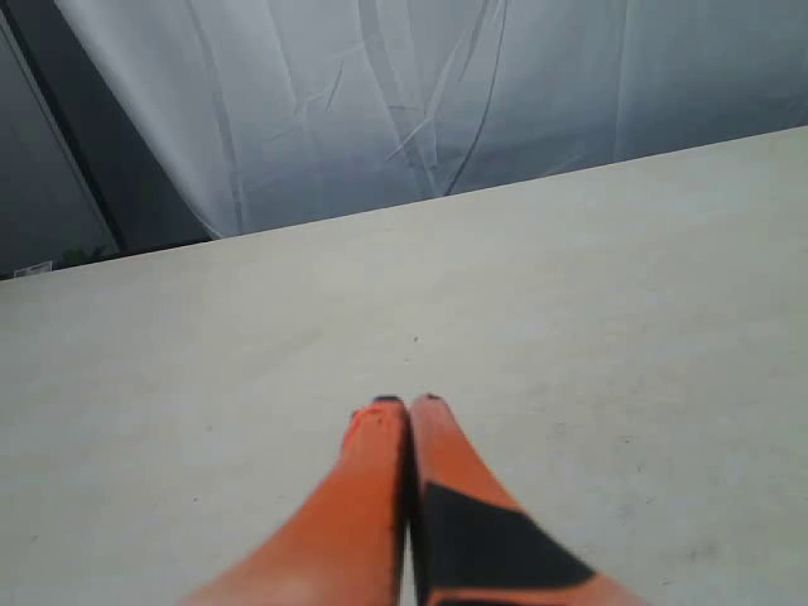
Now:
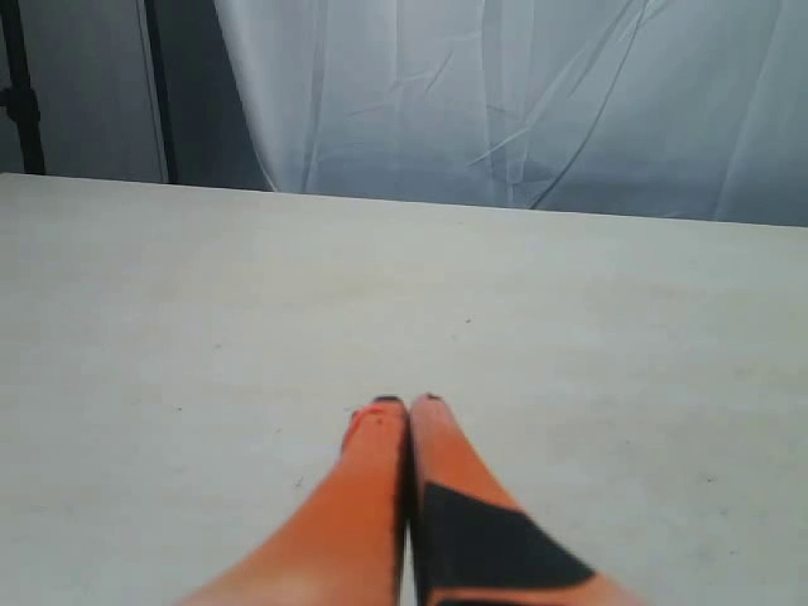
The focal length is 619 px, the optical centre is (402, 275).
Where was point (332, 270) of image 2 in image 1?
[289, 315]
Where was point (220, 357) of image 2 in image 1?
[215, 436]
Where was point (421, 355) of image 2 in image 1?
[383, 385]
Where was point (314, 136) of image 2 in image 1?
[236, 172]
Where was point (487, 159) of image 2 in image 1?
[402, 152]
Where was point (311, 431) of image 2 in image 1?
[309, 486]
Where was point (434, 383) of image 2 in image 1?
hidden
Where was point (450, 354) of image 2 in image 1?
[407, 376]
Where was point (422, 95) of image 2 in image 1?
[325, 111]
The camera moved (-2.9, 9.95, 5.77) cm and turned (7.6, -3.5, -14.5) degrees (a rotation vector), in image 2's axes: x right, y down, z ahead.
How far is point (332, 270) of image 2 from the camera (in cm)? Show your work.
Same point in image 1: (289, 315)
Lens distortion: small
Without the rotation = (289, 315) rotated by (-7.6, 3.5, 14.5) degrees = (309, 372)
Shift in y = 372 - 270 = 102 px
Pixels from centre = 372 - 275 = 97 px
Depth = (focal length × move down - pixels from centre × move ahead) / shift = (619 × 9.95 - 97 × 5.77) / 102 = (6159.05 - 559.69) / 102 = 5599.36 / 102 = 54.9 cm
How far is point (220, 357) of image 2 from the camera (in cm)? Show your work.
Same point in image 1: (215, 436)
Lens distortion: small
Without the rotation = (215, 436) rotated by (-7.6, 3.5, 14.5) degrees = (204, 473)
Shift in y = 473 - 357 = 116 px
Pixels from centre = 473 - 275 = 198 px
Depth = (focal length × move down - pixels from centre × move ahead) / shift = (619 × 9.95 - 198 × 5.77) / 116 = (6159.05 - 1142.46) / 116 = 5016.59 / 116 = 43.2 cm
